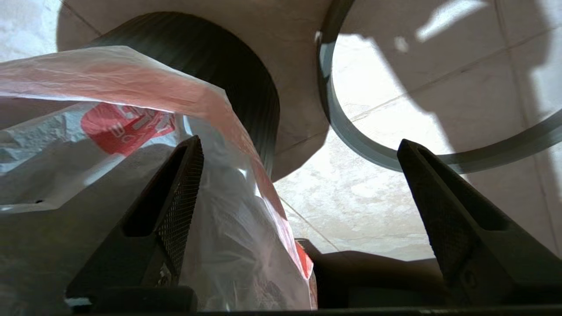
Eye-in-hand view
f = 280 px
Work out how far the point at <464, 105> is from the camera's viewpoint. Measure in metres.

0.283

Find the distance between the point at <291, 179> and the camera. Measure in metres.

0.411

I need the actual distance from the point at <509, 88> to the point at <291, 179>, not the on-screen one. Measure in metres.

0.266

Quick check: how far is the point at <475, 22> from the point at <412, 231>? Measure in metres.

0.326

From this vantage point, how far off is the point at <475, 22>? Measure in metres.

0.228

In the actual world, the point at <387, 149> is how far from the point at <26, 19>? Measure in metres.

0.425

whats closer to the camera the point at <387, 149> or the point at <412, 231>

point at <387, 149>

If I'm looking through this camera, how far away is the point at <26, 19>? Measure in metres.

0.304

